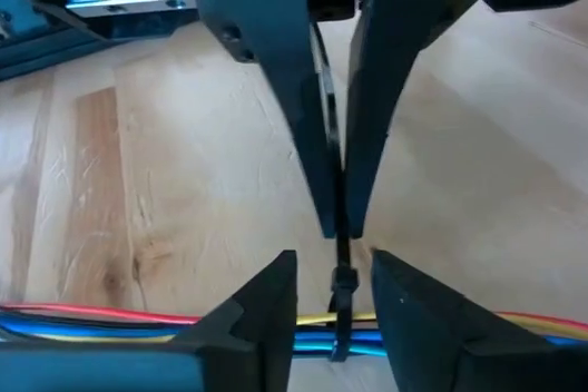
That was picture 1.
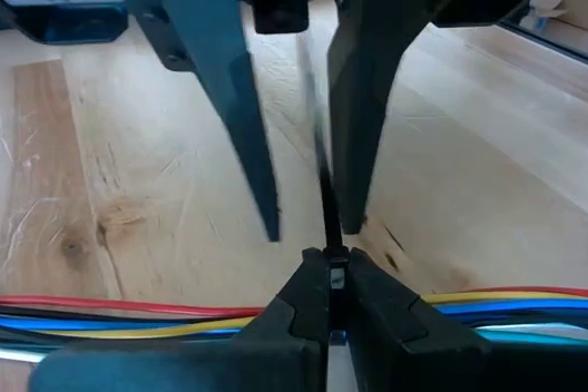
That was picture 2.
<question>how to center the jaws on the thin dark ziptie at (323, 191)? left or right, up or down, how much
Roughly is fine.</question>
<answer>Left 0.00 metres and up 0.01 metres.</answer>
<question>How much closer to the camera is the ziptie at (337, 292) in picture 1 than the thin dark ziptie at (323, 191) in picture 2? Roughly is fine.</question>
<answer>0.04 metres.</answer>
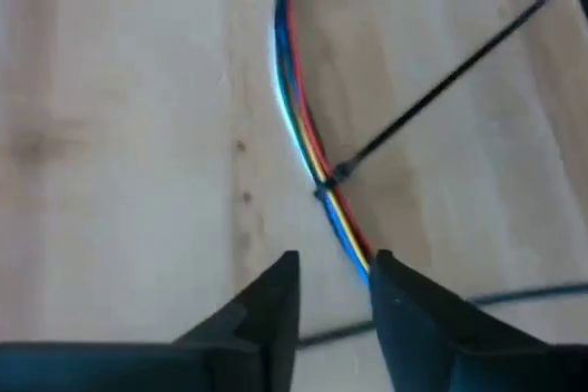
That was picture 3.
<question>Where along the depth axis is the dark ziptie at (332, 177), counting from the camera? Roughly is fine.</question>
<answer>0.17 metres.</answer>
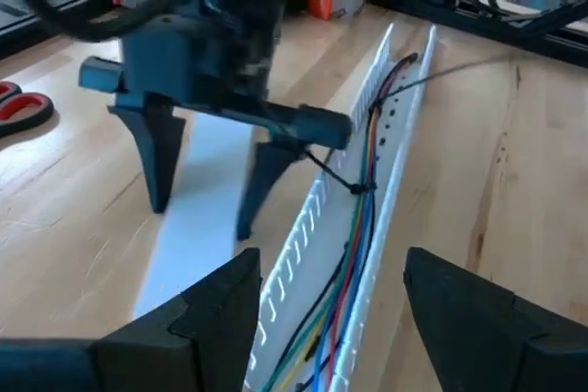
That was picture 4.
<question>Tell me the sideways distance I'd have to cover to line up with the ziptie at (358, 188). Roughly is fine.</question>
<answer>Right 0.04 metres.</answer>
